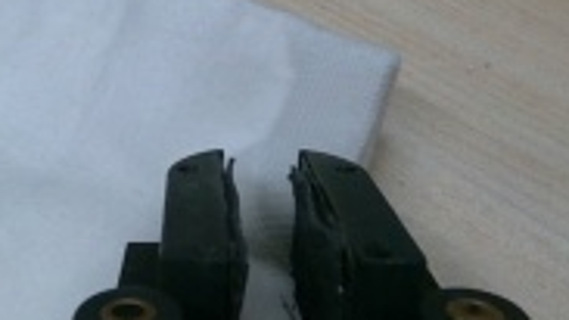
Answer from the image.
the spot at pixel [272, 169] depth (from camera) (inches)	4.1
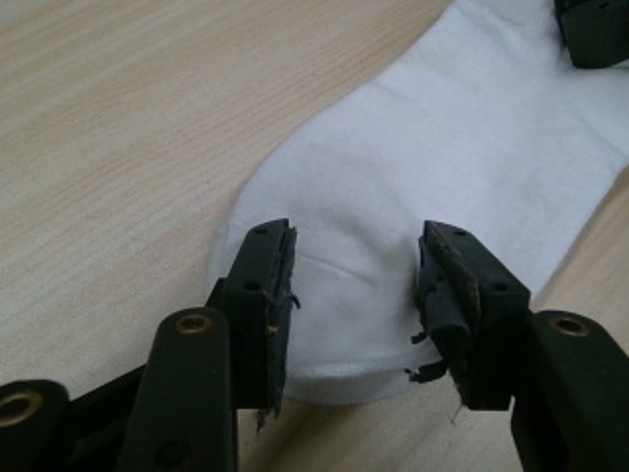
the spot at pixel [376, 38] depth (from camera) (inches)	6.3
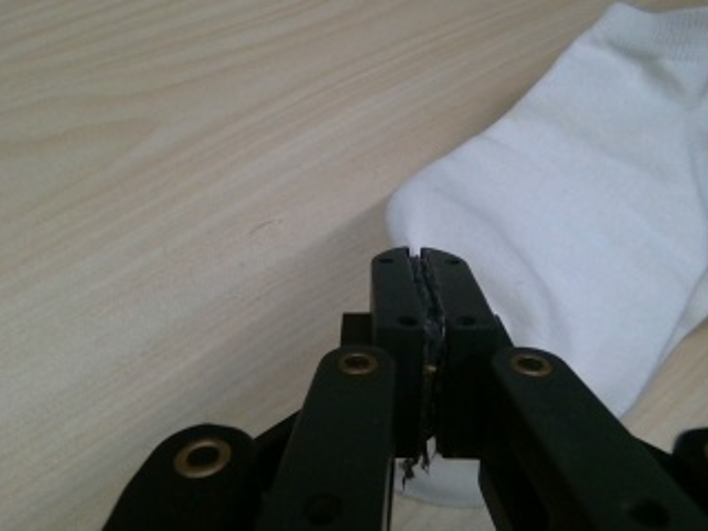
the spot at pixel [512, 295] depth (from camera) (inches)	4.6
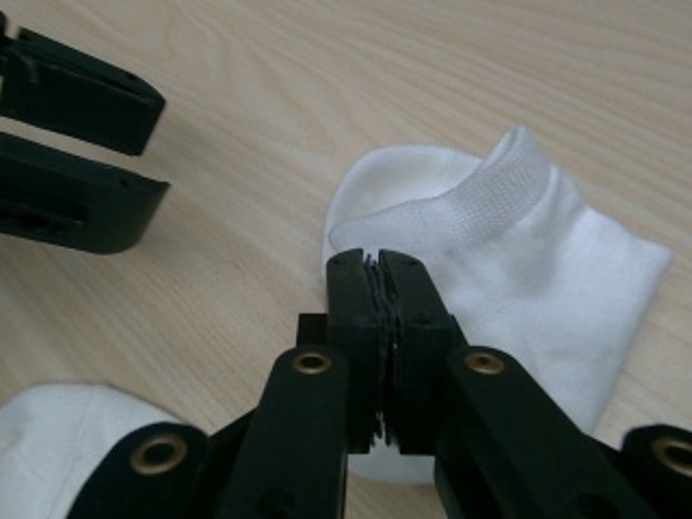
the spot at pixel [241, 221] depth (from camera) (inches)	6.6
